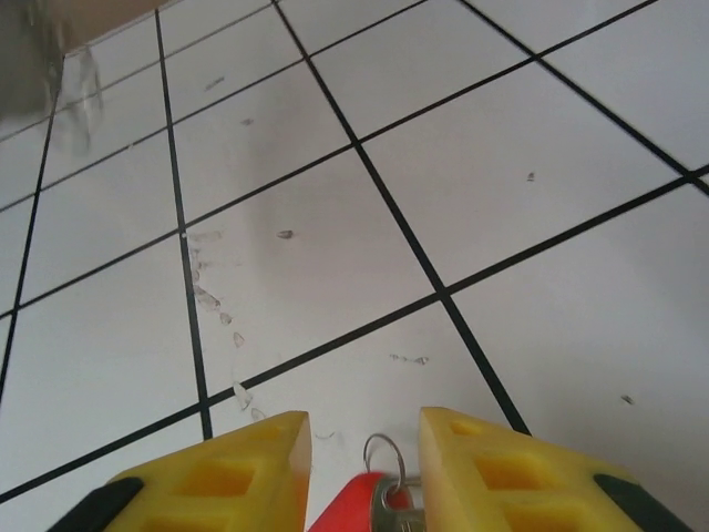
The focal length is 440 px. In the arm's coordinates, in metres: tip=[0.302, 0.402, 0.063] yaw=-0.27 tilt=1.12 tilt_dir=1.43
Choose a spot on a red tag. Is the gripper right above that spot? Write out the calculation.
Red tag: pixel (348, 514)
Spot straight below the gripper: (404, 479)
Offset right in the picture: about -0.017 m
Offset up in the picture: about -0.009 m
Picture right, in the arm's axes = (cos(yaw), sin(yaw)) = (cos(-0.27), sin(-0.27)) = (0.964, -0.267)
Picture up, in the arm's axes = (-sin(yaw), cos(yaw)) = (0.267, 0.964)
Move = offset right * picture right + offset up * picture up = -0.017 * (0.964, -0.267) + (-0.009) * (0.267, 0.964) = (-0.019, -0.004) m
Target = tip + move = (0.302, 0.402) + (-0.019, -0.004) = (0.283, 0.398) m
Distance to move = sqrt((-0.019)^2 + (-0.004)^2) = 0.019 m
Lined up (within 0.02 m)? 0.019 < 0.02, so yes
